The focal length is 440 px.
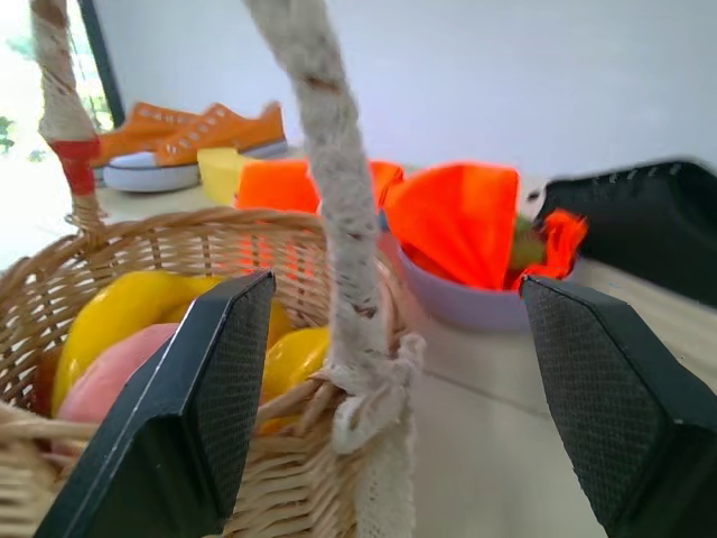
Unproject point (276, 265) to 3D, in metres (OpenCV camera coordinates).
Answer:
(-0.048, -0.002, 0.278)

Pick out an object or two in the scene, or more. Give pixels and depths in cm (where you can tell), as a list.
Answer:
- cloth-wrapped handle (337, 223): 11.6 cm
- pale bowl (472, 303)

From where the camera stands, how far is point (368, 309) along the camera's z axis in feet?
0.406

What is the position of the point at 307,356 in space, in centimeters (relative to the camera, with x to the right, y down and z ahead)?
(-2.0, 4.0, 20.0)

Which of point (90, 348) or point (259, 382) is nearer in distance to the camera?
point (259, 382)

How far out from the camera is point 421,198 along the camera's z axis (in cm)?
32.2

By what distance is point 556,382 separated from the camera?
3.38 inches

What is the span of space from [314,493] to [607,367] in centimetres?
10.5

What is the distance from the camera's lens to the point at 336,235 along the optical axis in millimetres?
117

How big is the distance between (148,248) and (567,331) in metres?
0.246

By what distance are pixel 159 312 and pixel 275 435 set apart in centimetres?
13.2

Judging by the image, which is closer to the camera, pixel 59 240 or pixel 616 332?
pixel 616 332

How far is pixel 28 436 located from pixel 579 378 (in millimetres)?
135

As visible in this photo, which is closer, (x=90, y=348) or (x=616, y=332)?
(x=616, y=332)

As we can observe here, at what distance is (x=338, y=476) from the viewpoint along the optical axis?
145mm

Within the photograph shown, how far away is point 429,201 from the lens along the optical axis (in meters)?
0.317

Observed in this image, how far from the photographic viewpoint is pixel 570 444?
0.260 feet

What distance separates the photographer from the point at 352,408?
13.0 centimetres
